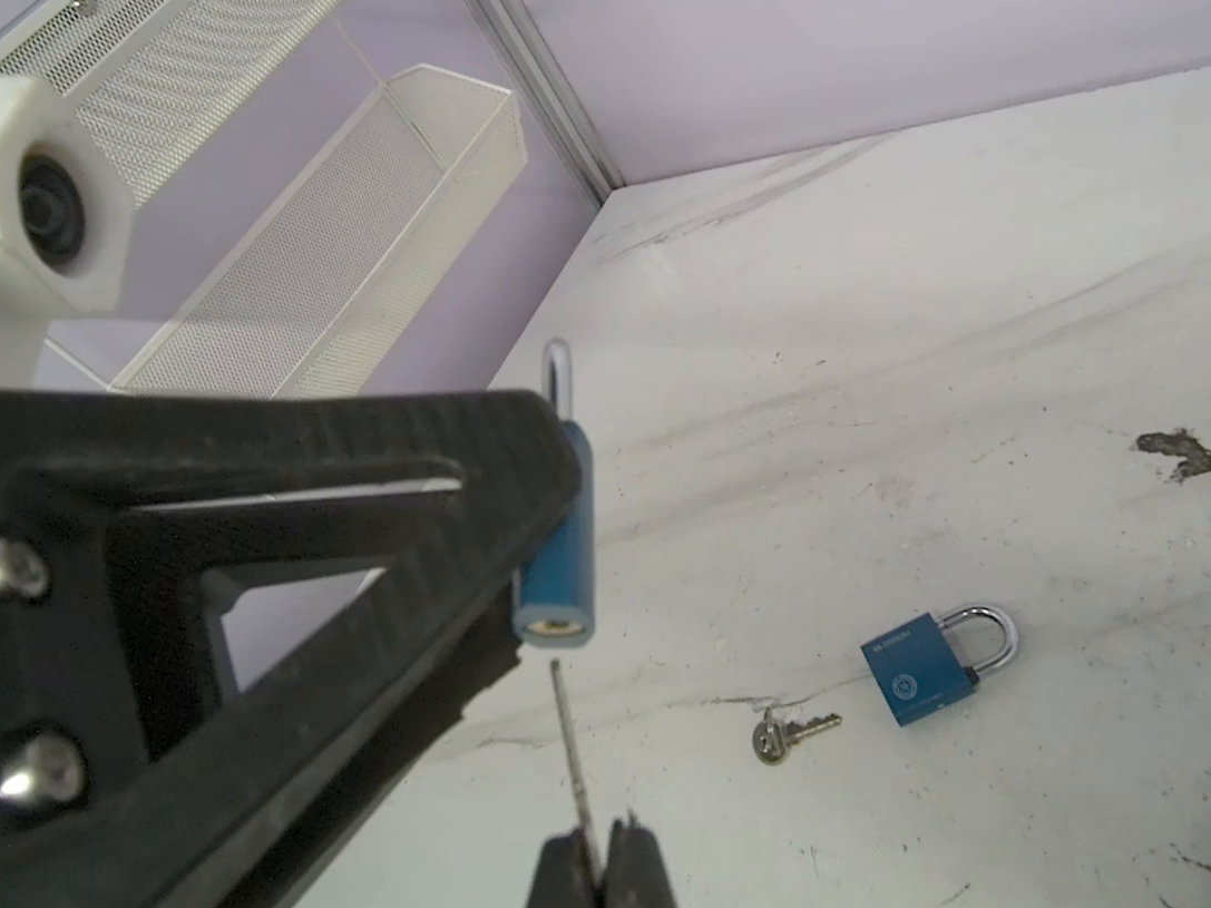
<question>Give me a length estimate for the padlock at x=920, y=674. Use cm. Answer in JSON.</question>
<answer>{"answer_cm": 6.4}</answer>
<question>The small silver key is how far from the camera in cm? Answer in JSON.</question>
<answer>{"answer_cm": 36.1}</answer>
